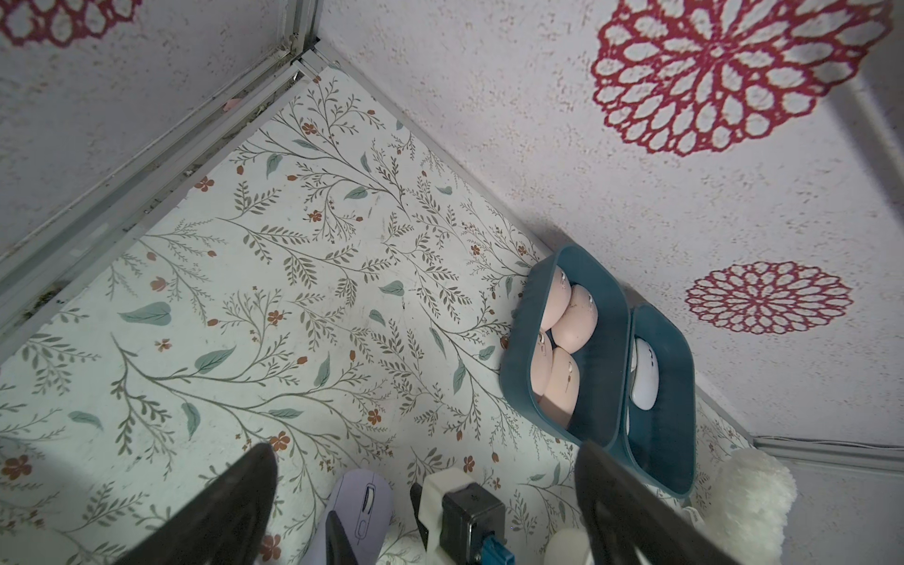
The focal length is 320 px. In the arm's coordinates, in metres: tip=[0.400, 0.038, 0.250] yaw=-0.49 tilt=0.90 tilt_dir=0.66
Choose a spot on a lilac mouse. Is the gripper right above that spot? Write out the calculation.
Lilac mouse: at (359, 501)
Where the gripper would land: (313, 417)
Gap right in the picture ~ 0.042 m
Gap up in the picture ~ -0.064 m
Picture right, in the arm's axes = (cos(yaw), sin(yaw)) = (cos(-0.49), sin(-0.49)) = (0.882, -0.471)
Picture up, in the arm's axes = (-sin(yaw), cos(yaw)) = (0.471, 0.882)
Move = gap right * picture right + gap up * picture up = 0.042 * (0.882, -0.471) + (-0.064) * (0.471, 0.882) = (0.007, -0.076) m
Target = tip + move = (0.400, 0.038) + (0.007, -0.076) = (0.407, -0.038) m
Length of the move = sqrt(0.007**2 + (-0.076)**2) = 0.076 m
Lined up (within 0.02 m)? 0.076 >= 0.02, so no
